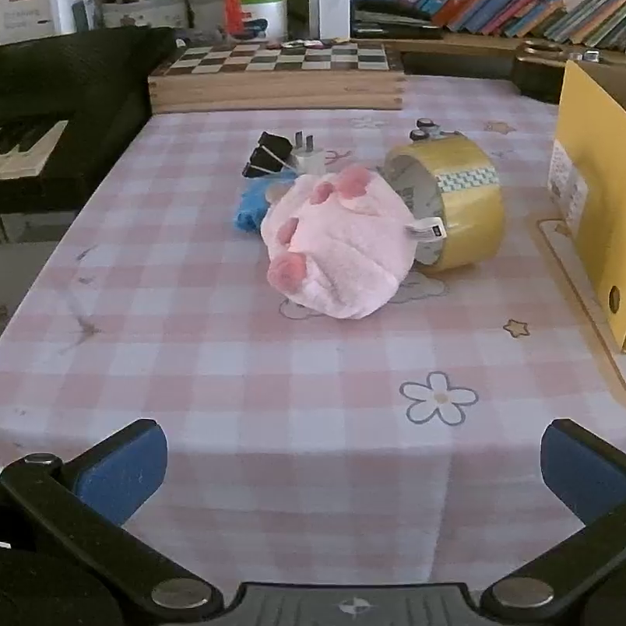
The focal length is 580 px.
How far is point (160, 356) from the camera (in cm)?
31.9
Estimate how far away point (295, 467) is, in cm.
27.6
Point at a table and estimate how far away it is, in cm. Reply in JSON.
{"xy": [233, 392], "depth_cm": 30.0}
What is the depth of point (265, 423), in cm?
28.4
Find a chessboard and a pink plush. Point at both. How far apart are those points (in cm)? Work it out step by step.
Chessboard: at (279, 68), depth ≈ 60.7 cm
Pink plush: at (345, 248), depth ≈ 30.9 cm
Difference in the image plane ≈ 23.2 cm
Depth difference = 60.7 - 30.9 = 29.8 cm
Distance = √(difference in the image plane² + depth difference²) = √(23.2² + 29.8²) = 37.8 cm
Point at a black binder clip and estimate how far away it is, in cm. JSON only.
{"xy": [263, 153], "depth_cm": 46.1}
